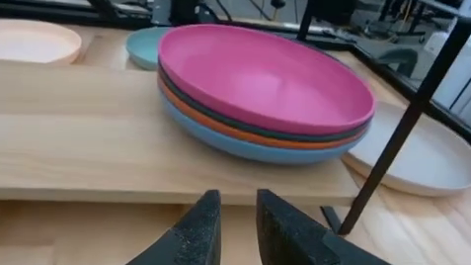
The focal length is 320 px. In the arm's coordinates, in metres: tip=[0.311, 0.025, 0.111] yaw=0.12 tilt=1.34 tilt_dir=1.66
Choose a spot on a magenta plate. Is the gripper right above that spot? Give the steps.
Magenta plate: at (263, 79)
Spot straight below the gripper: below the picture
Offset right in the picture ≈ 0.049 m
Offset up in the picture ≈ 0.234 m
Picture right, in the arm's axes = (cos(yaw), sin(yaw)) = (cos(0.12), sin(0.12)) = (0.993, 0.120)
Picture up, in the arm's axes = (-sin(yaw), cos(yaw)) = (-0.120, 0.993)
Move = offset right × picture right + offset up × picture up = 0.049 × (0.993, 0.120) + 0.234 × (-0.120, 0.993) = (0.021, 0.238) m
Target = tip + move = (0.311, 0.025) + (0.021, 0.238) = (0.332, 0.263) m
Distance to move = √(0.021² + 0.238²) = 0.239 m
Lined up (within 0.02 m)? 0.239 ≥ 0.02, so no
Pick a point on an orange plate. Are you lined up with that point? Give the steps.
Orange plate: at (196, 116)
Spot straight below the gripper: below the picture
Offset right in the picture ≈ -0.016 m
Offset up in the picture ≈ 0.121 m
Picture right, in the arm's axes = (cos(yaw), sin(yaw)) = (cos(0.12), sin(0.12)) = (0.993, 0.120)
Picture up, in the arm's axes = (-sin(yaw), cos(yaw)) = (-0.120, 0.993)
Move = offset right × picture right + offset up × picture up = -0.016 × (0.993, 0.120) + 0.121 × (-0.120, 0.993) = (-0.030, 0.118) m
Target = tip + move = (0.311, 0.025) + (-0.030, 0.118) = (0.281, 0.143) m
Distance to move = √((-0.030)² + 0.118²) = 0.122 m
Lined up (within 0.02 m)? 0.122 ≥ 0.02, so no
